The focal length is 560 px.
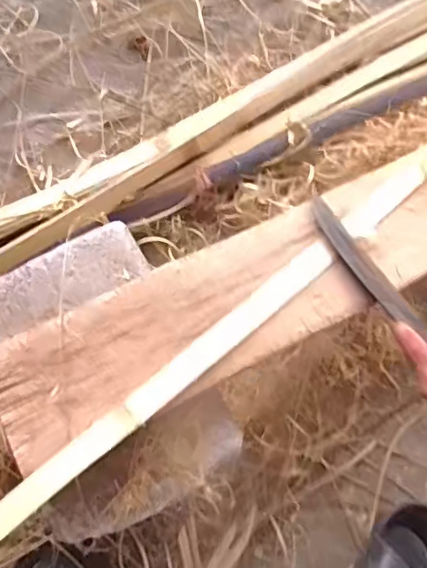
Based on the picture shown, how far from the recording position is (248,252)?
0.581 m

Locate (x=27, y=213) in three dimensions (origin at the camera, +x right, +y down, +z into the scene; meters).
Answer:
(-0.224, -0.085, 0.660)

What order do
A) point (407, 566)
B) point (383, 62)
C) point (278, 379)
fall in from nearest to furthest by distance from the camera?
point (407, 566), point (278, 379), point (383, 62)

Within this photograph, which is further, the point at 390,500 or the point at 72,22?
the point at 72,22

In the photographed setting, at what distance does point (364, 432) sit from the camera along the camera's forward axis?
661 millimetres

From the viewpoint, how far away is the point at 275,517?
2.034ft

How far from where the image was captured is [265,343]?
55.4 cm

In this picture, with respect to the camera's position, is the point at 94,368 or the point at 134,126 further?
the point at 134,126

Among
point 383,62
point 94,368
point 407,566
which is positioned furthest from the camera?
point 383,62

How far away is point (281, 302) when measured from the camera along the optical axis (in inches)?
22.38

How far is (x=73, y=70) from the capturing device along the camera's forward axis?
0.789 metres

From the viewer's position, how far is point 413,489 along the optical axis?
0.649 meters

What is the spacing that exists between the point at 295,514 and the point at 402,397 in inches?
6.88

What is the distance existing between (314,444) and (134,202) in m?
0.344

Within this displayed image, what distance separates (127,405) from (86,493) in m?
0.098

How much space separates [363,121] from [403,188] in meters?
0.140

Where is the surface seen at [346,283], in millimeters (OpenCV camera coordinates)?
(133, -3, 579)

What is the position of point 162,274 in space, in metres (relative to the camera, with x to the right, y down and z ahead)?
(-0.051, -0.010, 0.564)

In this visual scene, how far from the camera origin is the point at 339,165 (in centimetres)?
68.6

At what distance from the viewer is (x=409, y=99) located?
716 mm

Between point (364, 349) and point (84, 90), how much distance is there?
51.6cm

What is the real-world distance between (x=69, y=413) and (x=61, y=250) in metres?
0.188

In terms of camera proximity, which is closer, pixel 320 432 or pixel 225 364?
pixel 225 364
